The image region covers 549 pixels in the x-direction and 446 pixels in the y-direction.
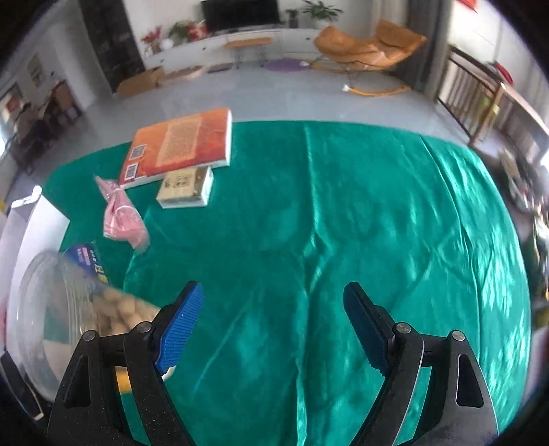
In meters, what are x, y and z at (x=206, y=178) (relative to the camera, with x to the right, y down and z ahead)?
(-0.091, -0.069, 0.280)

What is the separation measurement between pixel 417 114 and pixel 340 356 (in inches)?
75.23

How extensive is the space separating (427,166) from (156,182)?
46.4cm

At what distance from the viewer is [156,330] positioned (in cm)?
6.6

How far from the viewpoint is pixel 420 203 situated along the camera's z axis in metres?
0.25

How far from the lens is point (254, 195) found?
11.03 inches

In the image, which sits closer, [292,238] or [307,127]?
[292,238]

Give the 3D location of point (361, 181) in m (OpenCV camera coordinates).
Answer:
(0.127, -0.067, 0.279)

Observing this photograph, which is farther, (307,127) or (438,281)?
(307,127)

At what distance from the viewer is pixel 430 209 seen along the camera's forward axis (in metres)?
0.25

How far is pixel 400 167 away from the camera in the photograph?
0.943ft

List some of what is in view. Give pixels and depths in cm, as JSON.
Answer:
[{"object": "green tablecloth", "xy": [377, 223], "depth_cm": 24.5}, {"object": "pink bag", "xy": [120, 220], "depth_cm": 22.4}]

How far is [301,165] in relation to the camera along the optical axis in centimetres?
29.9

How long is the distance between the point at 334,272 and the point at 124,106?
9.971 feet

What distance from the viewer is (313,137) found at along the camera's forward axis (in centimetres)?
32.9

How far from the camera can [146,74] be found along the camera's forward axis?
177.5cm

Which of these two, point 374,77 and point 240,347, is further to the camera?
point 374,77

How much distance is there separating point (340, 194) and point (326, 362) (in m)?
0.20
